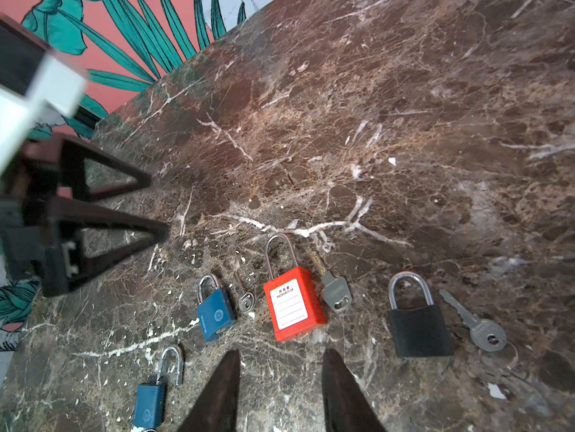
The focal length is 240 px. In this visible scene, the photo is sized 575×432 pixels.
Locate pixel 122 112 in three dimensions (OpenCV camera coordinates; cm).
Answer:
(-41.1, -24.0, 59.3)

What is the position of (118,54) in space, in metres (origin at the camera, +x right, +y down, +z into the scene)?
(-0.376, -0.333, 0.533)

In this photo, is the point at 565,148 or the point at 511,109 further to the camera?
the point at 511,109

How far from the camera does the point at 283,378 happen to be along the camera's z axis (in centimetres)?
19.5

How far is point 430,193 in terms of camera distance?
0.619 feet

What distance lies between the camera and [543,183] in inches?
6.26

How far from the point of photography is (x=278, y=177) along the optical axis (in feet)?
0.887

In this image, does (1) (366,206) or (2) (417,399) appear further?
(1) (366,206)

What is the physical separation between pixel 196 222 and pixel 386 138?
241 mm

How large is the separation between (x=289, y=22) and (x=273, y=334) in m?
0.387

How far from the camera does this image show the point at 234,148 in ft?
1.069

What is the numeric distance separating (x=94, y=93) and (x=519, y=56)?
2.705ft

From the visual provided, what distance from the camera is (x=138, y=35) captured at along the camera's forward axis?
19.51 inches

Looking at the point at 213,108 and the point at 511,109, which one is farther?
the point at 213,108

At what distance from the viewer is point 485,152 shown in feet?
0.591

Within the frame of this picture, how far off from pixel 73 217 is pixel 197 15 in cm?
47.4

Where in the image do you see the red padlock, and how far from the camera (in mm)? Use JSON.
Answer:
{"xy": [293, 304], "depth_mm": 191}

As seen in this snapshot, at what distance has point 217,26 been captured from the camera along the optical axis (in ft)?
1.564
